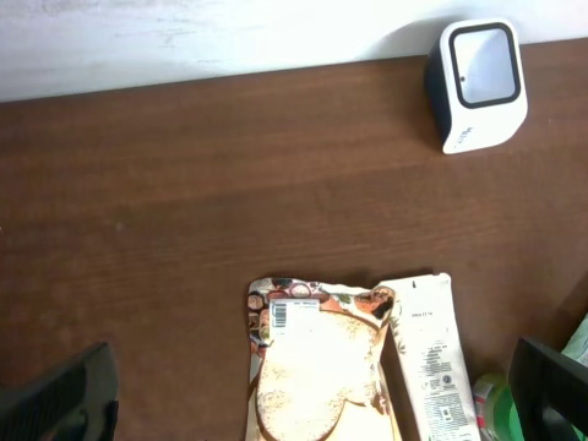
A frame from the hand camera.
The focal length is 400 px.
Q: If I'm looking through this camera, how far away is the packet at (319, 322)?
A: 15.5 in
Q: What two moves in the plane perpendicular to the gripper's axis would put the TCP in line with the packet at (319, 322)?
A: right by 0.1 in, down by 7.5 in
